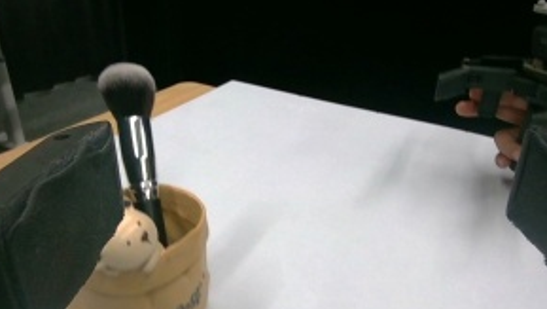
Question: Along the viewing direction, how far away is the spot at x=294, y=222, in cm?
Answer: 36.6 centimeters.

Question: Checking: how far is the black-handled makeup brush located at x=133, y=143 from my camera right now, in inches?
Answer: 9.7 inches.

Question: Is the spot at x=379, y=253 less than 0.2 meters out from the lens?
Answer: No.

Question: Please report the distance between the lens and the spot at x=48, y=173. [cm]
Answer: 6.9 centimeters.

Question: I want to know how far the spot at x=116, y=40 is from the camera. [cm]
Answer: 268.5 centimeters.

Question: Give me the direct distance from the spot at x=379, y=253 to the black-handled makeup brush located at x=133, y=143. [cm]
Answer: 21.2 centimeters.

